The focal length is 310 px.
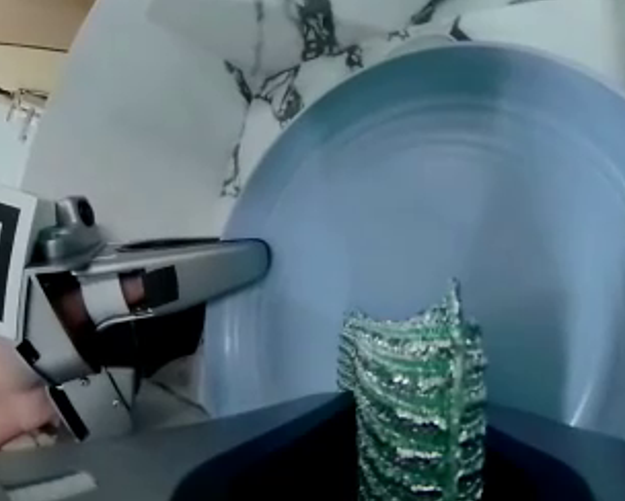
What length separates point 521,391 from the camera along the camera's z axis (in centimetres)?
9.4

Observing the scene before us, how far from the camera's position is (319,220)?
182mm

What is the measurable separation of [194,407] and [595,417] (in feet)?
0.938

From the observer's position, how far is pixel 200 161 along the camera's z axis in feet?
0.959

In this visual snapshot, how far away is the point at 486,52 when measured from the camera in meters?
0.094

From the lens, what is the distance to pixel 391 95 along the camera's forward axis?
0.138 meters

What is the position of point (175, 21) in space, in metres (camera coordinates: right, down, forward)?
(-0.126, -0.190, 0.230)

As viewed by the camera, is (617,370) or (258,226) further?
(258,226)

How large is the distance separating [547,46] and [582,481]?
175 mm

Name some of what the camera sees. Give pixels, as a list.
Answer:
- green mesh scrubber (412, 417)

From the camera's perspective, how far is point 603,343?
7.4 centimetres

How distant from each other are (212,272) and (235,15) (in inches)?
7.63

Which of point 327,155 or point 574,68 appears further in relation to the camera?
point 327,155

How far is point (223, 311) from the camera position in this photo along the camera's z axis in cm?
20.0

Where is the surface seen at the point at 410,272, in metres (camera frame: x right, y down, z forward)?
(0.044, 0.010, 0.137)

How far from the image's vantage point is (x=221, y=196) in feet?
1.011

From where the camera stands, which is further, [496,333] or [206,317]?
[206,317]

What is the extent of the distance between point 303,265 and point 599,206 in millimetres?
154
